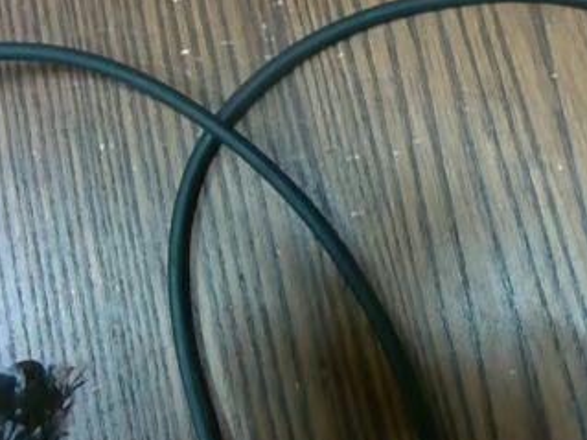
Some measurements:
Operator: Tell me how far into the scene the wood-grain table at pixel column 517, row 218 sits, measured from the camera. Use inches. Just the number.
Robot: 5.2
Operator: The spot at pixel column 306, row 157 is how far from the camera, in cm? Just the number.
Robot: 13.9
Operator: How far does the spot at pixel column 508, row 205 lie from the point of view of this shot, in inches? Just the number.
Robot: 5.2
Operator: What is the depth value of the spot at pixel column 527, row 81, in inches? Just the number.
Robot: 5.2
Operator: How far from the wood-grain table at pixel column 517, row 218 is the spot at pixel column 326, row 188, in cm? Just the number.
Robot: 4.4
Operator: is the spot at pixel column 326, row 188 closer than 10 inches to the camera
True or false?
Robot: true
